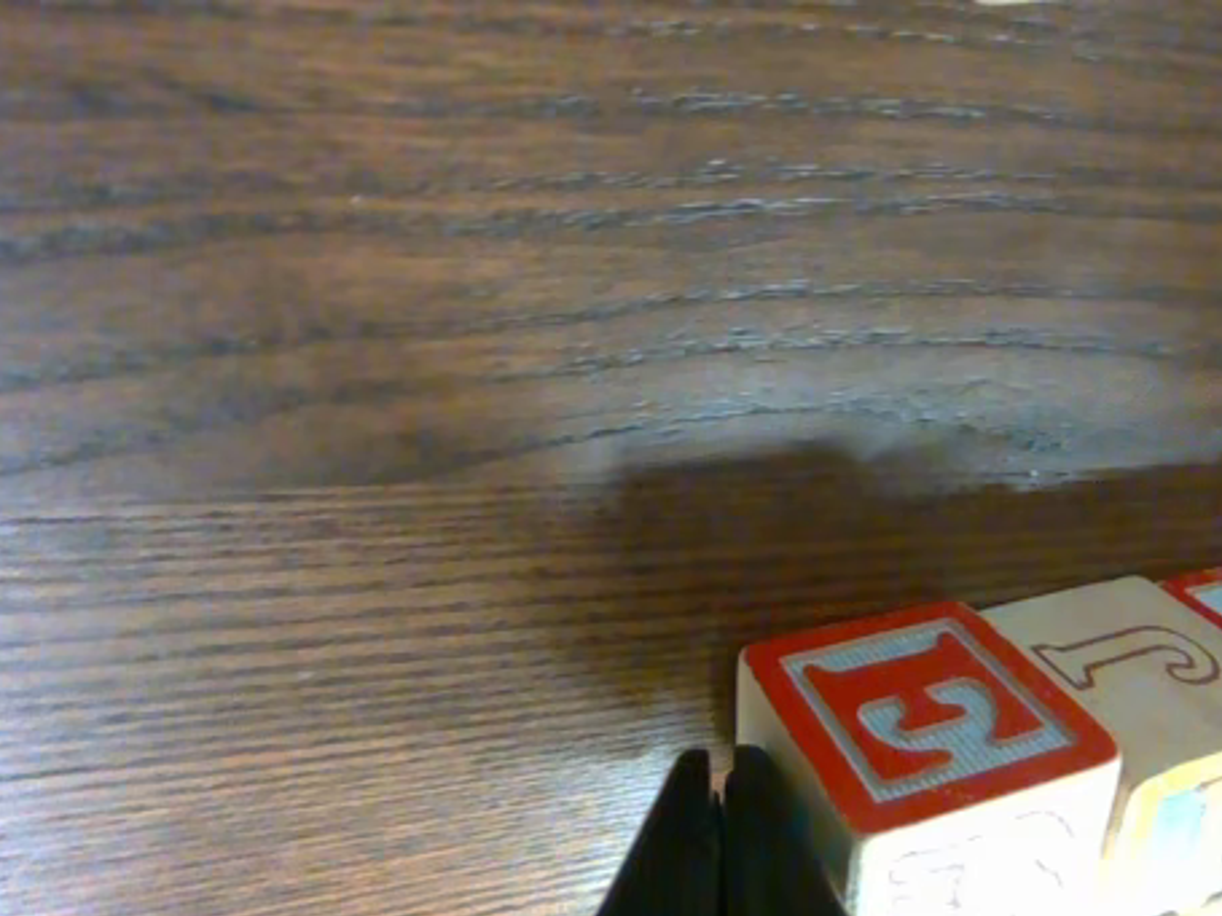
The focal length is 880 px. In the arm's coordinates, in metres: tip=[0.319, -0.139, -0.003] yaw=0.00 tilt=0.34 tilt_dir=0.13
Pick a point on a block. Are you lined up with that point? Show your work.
Block: pixel (938, 753)
Spot straight below the gripper: (696, 739)
Gap right in the image ≈ 0.017 m
Gap up in the image ≈ 0.013 m
Image right, in the arm's axes = (cos(yaw), sin(yaw)) = (cos(0.00), sin(0.00)) = (1.000, 0.000)
Image up, in the arm's axes = (-sin(yaw), cos(yaw)) = (0.000, 1.000)
Move = gap right × image right + gap up × image up = 0.017 × (1.000, 0.000) + 0.013 × (0.000, 1.000) = (0.017, 0.013) m
Goal = tip + move = (0.319, -0.139) + (0.017, 0.013) = (0.336, -0.126) m
Length of the move = √(0.017² + 0.013²) = 0.021 m
Lined up (within 0.02 m)? 0.021 ≥ 0.02, so no
